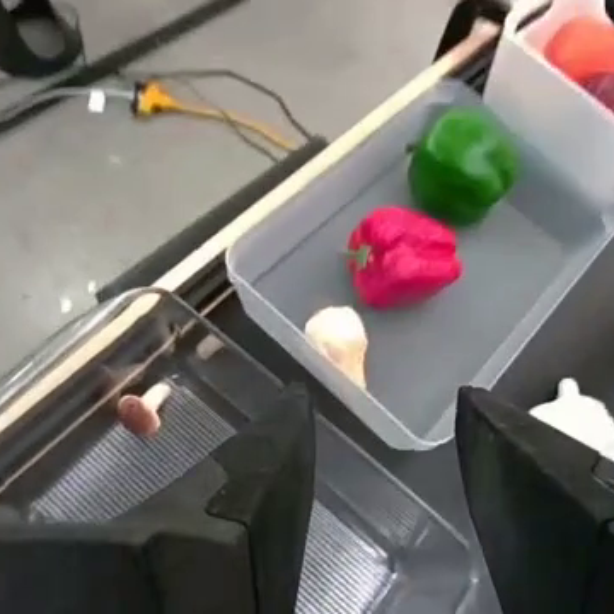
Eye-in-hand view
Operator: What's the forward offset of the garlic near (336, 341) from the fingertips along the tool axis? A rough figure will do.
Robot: approx. 0.25 m
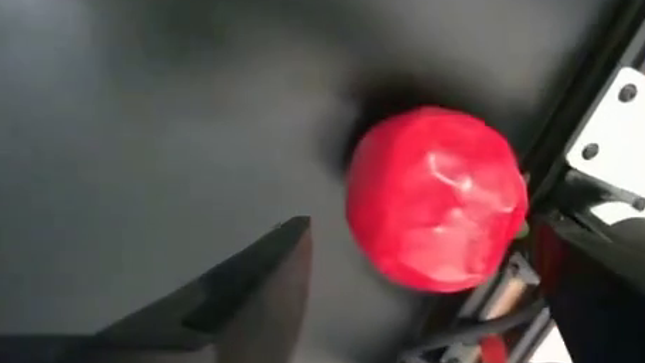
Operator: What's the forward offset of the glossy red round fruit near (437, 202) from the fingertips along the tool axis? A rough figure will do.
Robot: approx. 0.05 m
